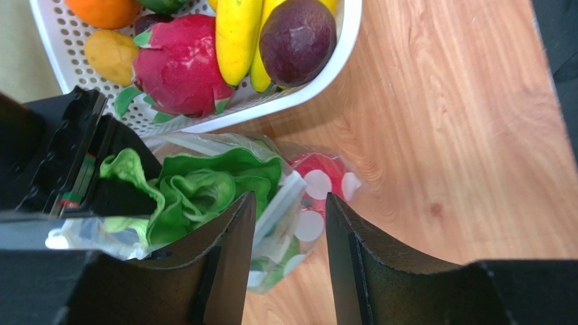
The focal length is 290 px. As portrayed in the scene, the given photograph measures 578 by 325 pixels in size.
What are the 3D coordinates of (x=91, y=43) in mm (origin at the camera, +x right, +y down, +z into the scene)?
(-232, -140, 333)

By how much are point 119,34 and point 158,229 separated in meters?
0.281

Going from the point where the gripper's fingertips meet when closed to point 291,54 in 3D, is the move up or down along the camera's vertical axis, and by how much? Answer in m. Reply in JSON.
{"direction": "up", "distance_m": 0.095}

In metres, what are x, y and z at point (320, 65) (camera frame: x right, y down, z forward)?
(0.020, -0.073, 0.214)

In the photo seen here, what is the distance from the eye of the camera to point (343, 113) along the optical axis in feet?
1.018

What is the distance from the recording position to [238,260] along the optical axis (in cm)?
10.0

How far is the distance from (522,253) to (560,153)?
0.100 m

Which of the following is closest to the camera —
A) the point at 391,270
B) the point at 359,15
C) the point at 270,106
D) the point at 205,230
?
the point at 391,270

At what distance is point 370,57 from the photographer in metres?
0.285

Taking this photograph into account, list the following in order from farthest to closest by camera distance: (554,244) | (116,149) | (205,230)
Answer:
1. (554,244)
2. (116,149)
3. (205,230)

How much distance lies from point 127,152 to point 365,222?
150mm

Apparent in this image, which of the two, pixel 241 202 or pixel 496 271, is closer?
pixel 496 271

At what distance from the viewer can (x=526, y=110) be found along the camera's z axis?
0.814 ft

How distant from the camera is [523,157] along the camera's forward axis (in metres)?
0.258

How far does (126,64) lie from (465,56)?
1.142ft

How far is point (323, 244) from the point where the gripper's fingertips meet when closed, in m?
0.230

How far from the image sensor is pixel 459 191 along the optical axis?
0.937ft

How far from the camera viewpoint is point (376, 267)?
66 mm

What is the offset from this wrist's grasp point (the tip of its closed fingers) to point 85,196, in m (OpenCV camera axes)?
(-0.114, -0.002, 0.011)

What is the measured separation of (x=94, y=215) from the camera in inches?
6.43

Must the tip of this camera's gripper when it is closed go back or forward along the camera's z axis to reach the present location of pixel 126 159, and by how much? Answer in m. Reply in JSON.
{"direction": "forward", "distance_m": 0.030}

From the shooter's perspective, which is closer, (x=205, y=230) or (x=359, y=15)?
(x=205, y=230)

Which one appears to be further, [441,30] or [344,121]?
[344,121]

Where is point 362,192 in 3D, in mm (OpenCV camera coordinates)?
(77, 30, 325)

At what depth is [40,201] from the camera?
0.149 m

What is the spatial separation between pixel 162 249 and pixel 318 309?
1.198 feet
